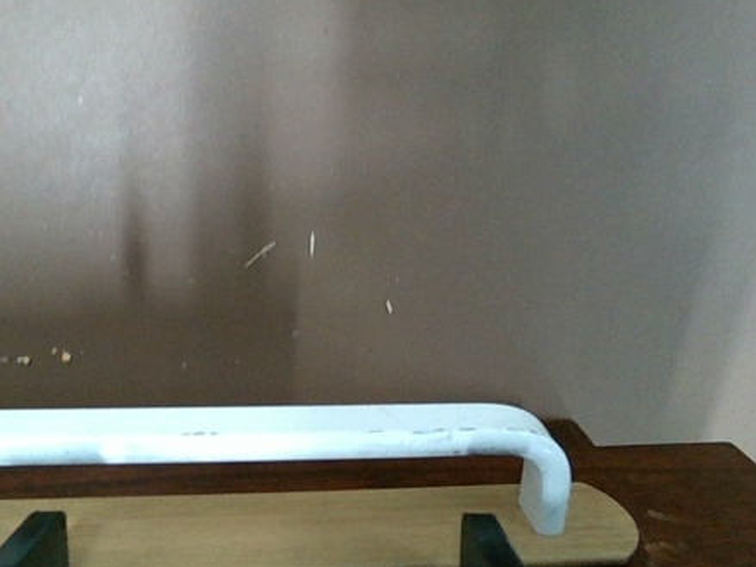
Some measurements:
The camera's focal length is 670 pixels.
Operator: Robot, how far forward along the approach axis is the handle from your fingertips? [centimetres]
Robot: Roughly 0.8 centimeters.
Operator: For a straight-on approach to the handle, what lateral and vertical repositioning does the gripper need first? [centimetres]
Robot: 0.6 centimeters to the right, 2.3 centimeters up.
